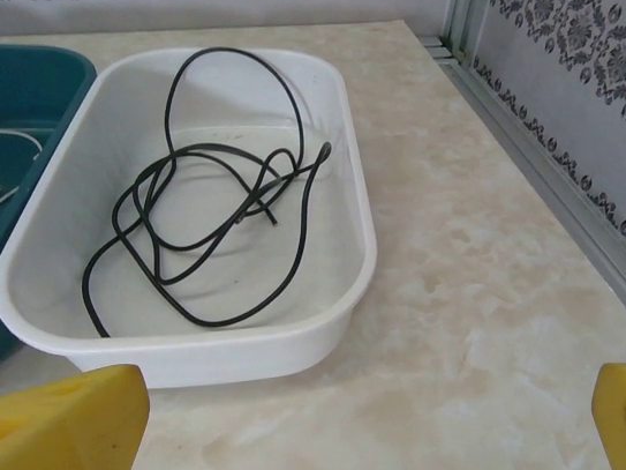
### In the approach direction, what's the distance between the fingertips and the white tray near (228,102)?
29.3 cm.

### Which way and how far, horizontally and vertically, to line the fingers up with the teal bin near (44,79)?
Left: 23.3 cm, up: 2.1 cm.

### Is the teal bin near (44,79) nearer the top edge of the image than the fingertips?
Yes.

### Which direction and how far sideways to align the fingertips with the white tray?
Left: 11.0 cm.

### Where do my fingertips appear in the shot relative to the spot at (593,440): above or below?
Above.

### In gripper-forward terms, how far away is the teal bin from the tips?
26.6 cm.

